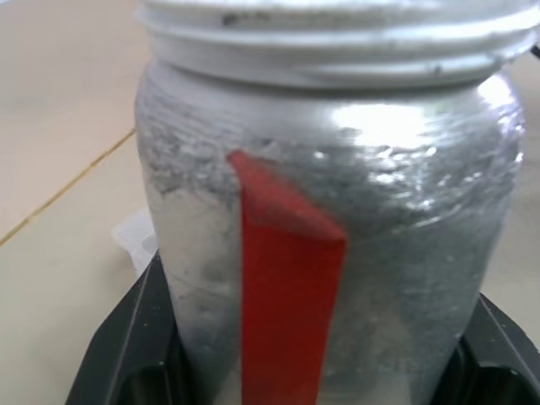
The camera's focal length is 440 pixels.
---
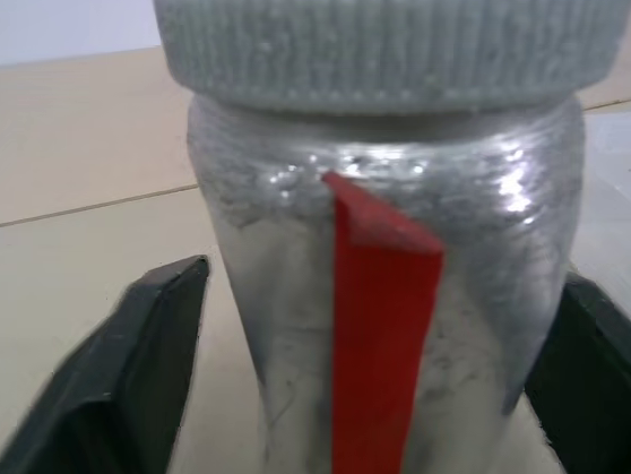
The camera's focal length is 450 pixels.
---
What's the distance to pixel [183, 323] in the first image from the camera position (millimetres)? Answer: about 59 millimeters
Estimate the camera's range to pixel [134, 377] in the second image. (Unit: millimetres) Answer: about 60 millimeters
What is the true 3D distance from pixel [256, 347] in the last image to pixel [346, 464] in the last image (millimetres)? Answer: about 22 millimeters
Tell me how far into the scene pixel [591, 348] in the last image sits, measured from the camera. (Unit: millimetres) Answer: about 68 millimeters
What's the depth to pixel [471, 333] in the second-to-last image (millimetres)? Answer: about 64 millimeters
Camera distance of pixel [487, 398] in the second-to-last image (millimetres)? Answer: about 61 millimeters
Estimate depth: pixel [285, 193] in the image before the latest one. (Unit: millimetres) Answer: about 53 millimeters
